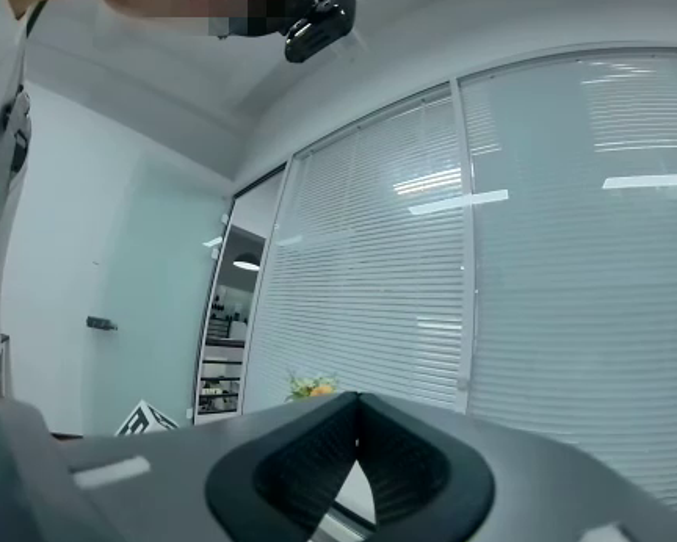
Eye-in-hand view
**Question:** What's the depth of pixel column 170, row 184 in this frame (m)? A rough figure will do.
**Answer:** approx. 1.7m

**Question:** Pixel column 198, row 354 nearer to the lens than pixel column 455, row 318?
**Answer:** no

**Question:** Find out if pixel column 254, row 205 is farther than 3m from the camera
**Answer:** no

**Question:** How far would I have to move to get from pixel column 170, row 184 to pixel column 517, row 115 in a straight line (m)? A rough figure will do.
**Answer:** approx. 2.3m

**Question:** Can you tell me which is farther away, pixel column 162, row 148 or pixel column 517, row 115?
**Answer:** pixel column 162, row 148

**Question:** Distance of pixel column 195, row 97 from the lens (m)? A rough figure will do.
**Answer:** approx. 1.9m

